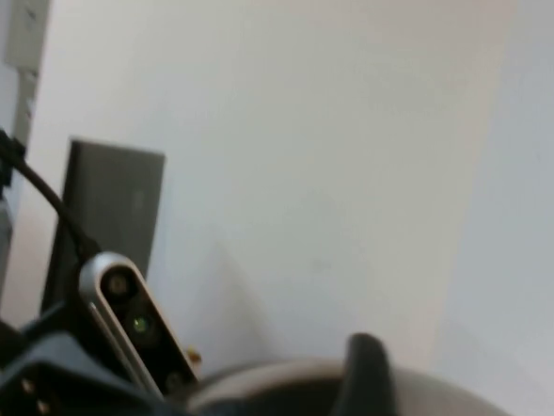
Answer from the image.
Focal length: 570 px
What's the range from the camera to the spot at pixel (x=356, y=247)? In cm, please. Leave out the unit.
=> 121.7
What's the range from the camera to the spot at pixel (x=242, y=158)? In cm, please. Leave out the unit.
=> 112.4
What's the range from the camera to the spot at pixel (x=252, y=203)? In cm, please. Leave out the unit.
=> 114.6
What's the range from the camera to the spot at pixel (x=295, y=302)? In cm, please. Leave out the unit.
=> 120.7
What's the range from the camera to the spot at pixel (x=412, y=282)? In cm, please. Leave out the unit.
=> 126.5
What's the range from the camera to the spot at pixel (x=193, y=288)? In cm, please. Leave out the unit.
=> 114.9
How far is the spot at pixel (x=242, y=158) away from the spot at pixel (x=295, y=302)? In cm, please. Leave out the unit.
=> 32.8
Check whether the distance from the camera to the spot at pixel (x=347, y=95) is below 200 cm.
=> Yes
